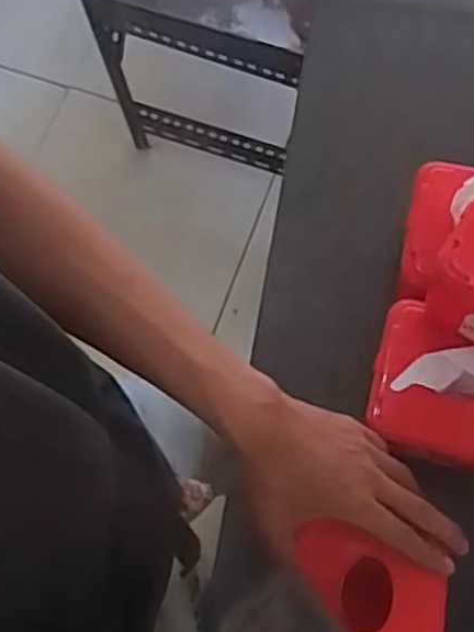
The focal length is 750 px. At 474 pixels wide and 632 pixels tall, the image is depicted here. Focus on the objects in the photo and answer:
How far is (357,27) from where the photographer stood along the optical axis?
2.592 feet

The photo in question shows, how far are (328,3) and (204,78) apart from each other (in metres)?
0.572

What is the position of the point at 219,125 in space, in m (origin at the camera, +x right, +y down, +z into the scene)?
(-0.025, -0.357, 1.466)

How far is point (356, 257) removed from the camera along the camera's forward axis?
712 mm

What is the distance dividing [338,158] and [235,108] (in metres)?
0.670

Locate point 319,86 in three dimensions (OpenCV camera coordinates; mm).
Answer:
(91, -240, 808)

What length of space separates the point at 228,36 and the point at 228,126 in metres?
0.266

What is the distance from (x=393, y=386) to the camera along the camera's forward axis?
1.809ft

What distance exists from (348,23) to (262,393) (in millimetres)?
466

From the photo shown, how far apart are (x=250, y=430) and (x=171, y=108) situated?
1095mm

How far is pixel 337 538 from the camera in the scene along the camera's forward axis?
52.9cm

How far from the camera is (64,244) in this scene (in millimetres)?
449

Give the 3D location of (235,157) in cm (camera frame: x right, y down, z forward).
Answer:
(0.4, -30.3, 149.2)

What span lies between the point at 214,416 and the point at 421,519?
169mm

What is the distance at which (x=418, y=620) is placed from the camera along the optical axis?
51.0cm

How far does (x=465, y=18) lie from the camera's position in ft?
2.514

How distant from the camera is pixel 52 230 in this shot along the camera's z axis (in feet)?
1.462

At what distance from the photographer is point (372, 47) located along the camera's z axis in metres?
0.794
